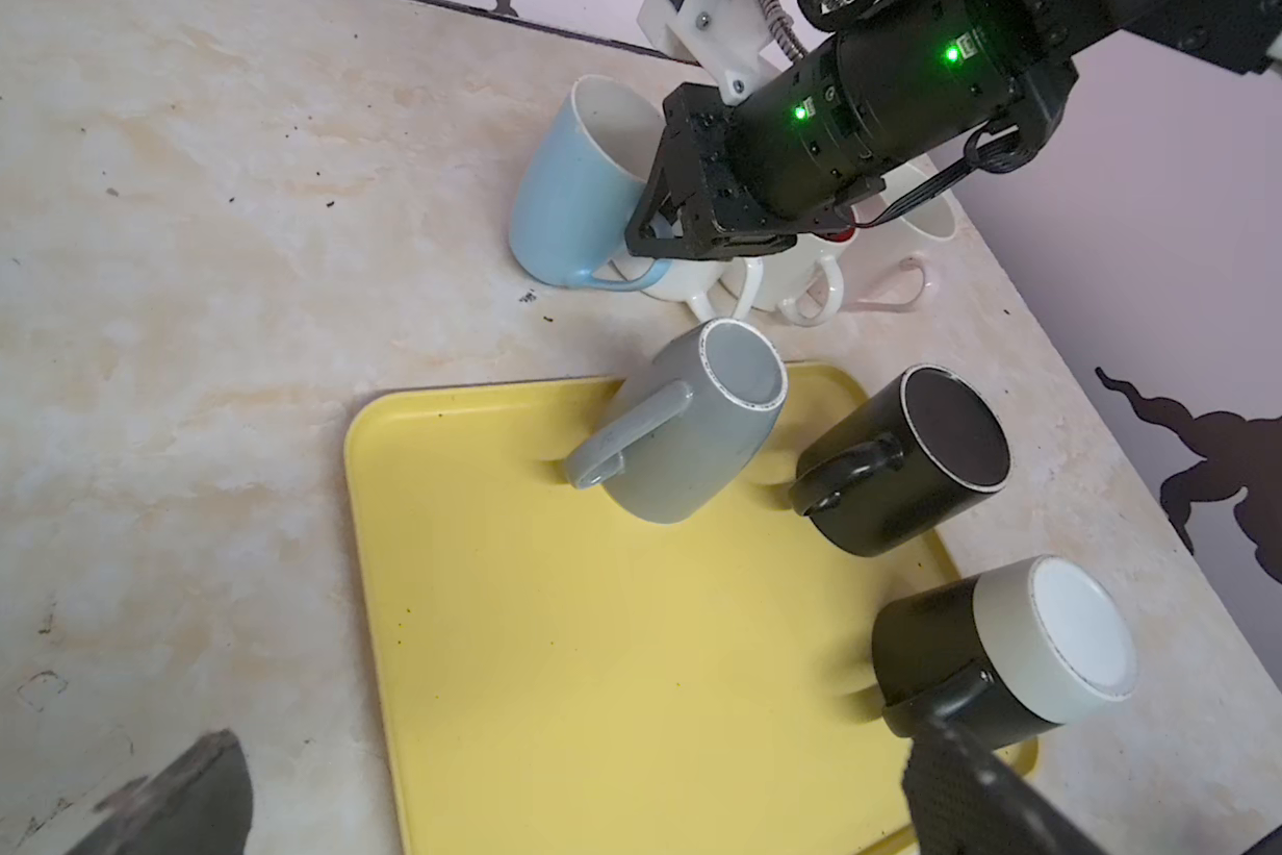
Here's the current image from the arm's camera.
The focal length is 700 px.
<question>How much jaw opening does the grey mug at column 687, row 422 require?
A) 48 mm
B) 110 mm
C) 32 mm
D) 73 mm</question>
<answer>D) 73 mm</answer>
